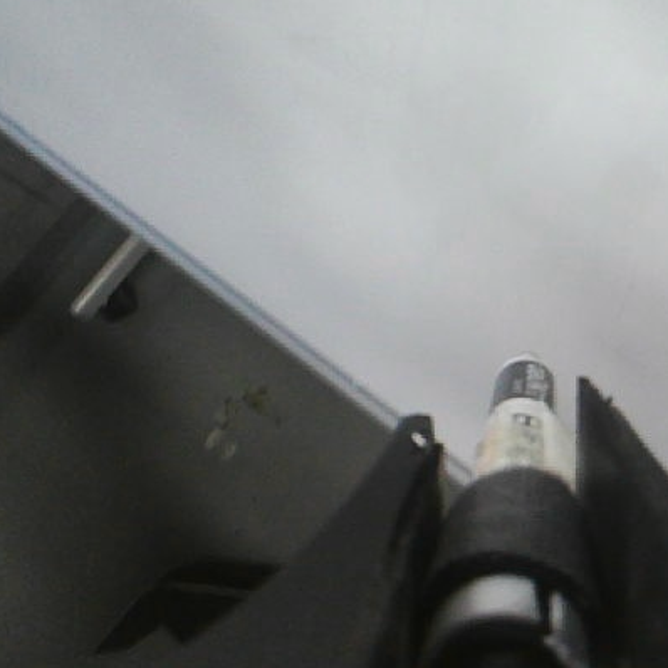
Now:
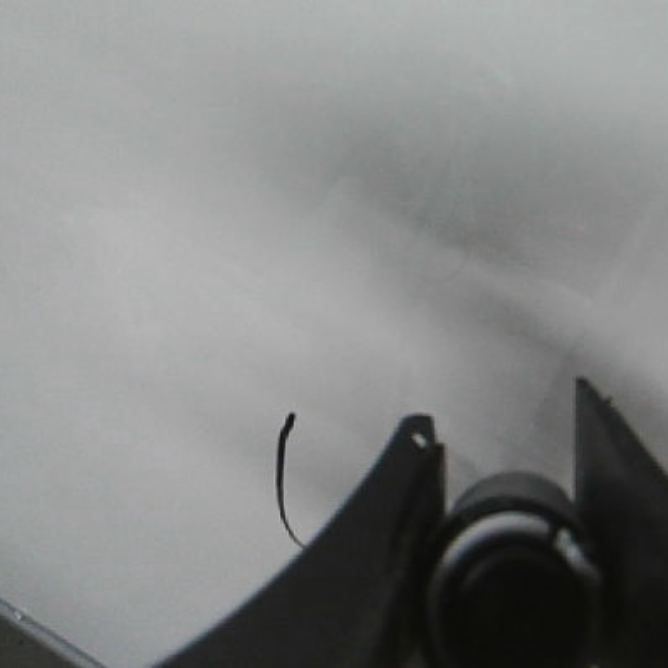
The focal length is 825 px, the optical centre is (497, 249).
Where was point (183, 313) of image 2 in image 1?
[663, 6]
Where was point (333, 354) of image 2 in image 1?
out of view
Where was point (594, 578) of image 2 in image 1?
on the gripper
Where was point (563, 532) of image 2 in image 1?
on the gripper
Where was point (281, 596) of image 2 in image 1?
on the gripper
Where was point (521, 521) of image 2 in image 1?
on the gripper
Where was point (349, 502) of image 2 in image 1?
on the gripper
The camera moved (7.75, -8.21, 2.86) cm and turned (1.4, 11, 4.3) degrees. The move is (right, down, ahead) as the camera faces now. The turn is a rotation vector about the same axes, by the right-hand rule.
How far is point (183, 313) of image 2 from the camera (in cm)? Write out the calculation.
In image 1: (663, 6)
Lens distortion: small
With the camera's turn undone = (663, 6) rotated by (-1.4, -11, -4.3) degrees = (485, 26)
Disparity in x = 485 - 183 = 302 px
Pixels from centre = 485 - 497 = -12 px
Depth = (focal length * move right - pixels from centre * move ahead) / disparity = (825 * 7.75 - (-12) * 2.86) / 302 = (6393.75 - (-34.32)) / 302 = 6428.07 / 302 = 21.3 cm
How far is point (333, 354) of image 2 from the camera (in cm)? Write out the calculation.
In image 1: out of view, so can't triangulate
Estimated depth ~ 20.5 cm
